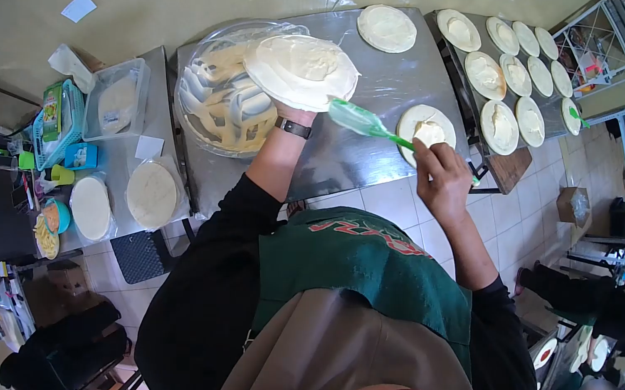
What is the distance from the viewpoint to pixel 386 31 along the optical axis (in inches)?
26.68

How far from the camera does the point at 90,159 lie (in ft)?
1.940

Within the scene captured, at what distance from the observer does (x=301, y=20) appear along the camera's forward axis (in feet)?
2.252

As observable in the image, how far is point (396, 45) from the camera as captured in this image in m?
0.678

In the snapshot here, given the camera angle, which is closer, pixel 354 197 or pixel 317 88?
pixel 317 88

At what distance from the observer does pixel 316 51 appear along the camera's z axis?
1.295ft

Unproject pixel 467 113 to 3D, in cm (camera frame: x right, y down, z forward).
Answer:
(72.2, -36.4, 97.9)

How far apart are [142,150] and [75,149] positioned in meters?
0.372

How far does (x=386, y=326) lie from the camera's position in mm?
186

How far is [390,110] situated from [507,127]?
1.488ft

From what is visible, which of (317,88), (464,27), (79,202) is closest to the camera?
(317,88)

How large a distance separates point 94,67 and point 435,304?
3.572 feet

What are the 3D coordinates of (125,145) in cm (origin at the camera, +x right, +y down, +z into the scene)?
(-60.7, -15.1, 65.3)

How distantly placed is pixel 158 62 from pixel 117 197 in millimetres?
464

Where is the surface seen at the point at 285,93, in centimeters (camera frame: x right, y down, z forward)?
(-3.8, -14.4, 34.0)

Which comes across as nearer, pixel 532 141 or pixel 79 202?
pixel 79 202

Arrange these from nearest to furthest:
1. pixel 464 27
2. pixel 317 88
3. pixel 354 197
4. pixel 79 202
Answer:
pixel 317 88 < pixel 79 202 < pixel 464 27 < pixel 354 197

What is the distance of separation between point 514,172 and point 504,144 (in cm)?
41.5

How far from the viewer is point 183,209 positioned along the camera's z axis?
2.063 feet

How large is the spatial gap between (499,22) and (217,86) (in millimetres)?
1196

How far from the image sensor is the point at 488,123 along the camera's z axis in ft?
2.265

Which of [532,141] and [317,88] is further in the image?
[532,141]

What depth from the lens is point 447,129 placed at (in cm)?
67.4
